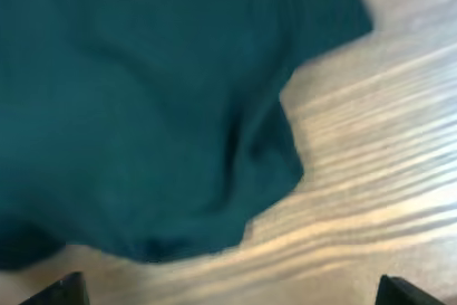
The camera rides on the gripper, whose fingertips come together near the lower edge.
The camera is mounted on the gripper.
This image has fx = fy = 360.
Viewed through the wrist-mounted camera, the garment at (x=89, y=74) is displaced vertically from the gripper's boresight by 0.6 centimeters up.
Looking down the gripper's axis, the fingertips are behind the garment at (x=89, y=74) by 25.2 centimeters.
The garment at (x=89, y=74) lies to the gripper's left.
